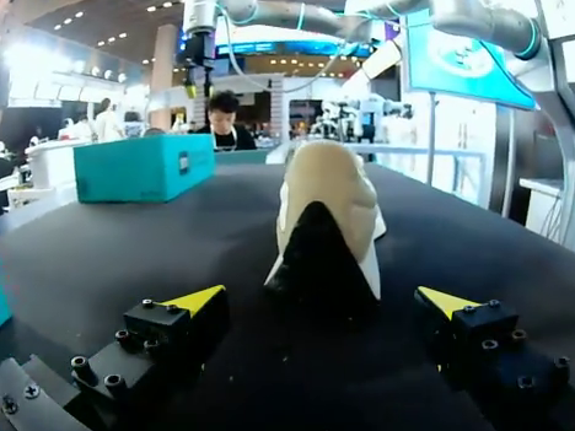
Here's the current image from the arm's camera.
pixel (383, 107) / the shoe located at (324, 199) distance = 324 cm
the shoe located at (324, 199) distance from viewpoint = 17 cm
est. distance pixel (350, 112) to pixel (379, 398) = 324 cm
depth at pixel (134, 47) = 507 cm
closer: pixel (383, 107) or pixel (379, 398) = Pixel (379, 398)
